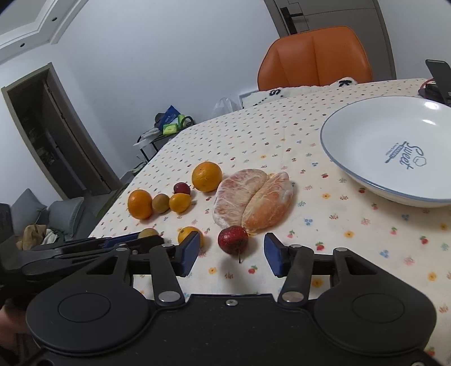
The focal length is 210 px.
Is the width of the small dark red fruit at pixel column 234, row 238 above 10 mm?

yes

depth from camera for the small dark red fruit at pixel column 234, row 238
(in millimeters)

166 mm

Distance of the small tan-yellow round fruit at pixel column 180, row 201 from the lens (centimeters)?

25.3 cm

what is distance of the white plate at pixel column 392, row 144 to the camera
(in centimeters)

19.1 cm

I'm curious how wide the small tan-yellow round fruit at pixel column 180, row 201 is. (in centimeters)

2.7 cm

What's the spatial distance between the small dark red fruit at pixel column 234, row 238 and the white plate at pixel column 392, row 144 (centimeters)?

20.9 cm

